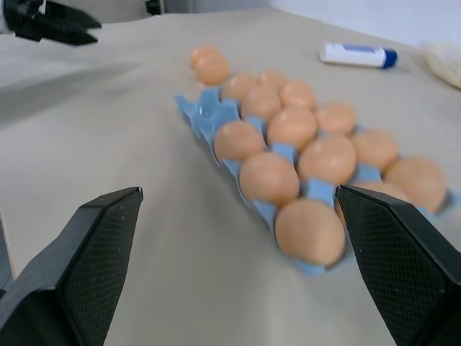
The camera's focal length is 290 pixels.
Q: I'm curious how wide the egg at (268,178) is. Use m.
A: 0.042m
